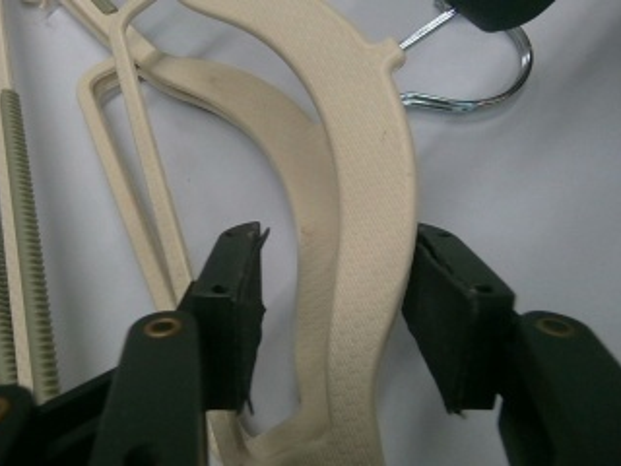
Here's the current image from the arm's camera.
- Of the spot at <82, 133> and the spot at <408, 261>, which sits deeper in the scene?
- The spot at <82, 133>, it's more distant.
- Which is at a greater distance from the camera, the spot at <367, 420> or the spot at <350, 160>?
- The spot at <350, 160>, by depth.
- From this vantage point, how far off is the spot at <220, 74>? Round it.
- Roughly 16 cm.
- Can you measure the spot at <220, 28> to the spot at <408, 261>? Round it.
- Best guess: 14 cm.
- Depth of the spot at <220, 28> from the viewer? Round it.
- It's 17 cm away.
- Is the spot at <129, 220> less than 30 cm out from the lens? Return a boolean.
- True
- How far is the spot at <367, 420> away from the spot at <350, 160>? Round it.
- It comes to 5 cm.
